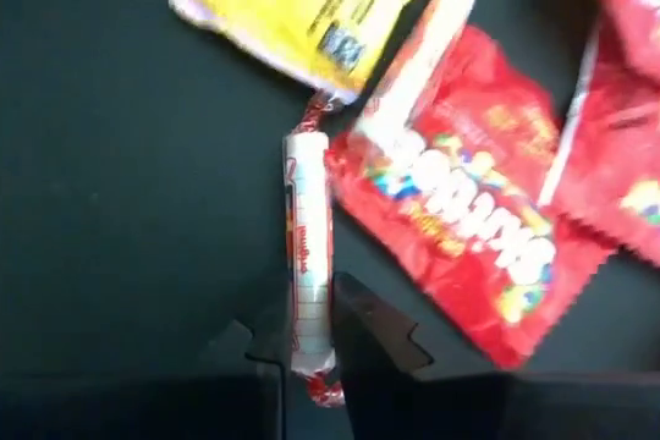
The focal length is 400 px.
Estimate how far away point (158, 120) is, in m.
0.116
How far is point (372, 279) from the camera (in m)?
0.113
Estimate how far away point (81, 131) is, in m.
0.114
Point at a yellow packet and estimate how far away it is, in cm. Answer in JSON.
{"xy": [318, 38], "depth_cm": 11.3}
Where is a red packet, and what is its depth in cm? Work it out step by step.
Pixel: (438, 176)
Endpoints: (380, 84), (580, 291)
Apparent size = √((580 − 380)² + (291 − 84)²) = 288 px
Actual size ≈ 8.3 cm
Distance = focal length × actual size ÷ apparent size = 400 × 8.3 ÷ 288 = 11.5 cm
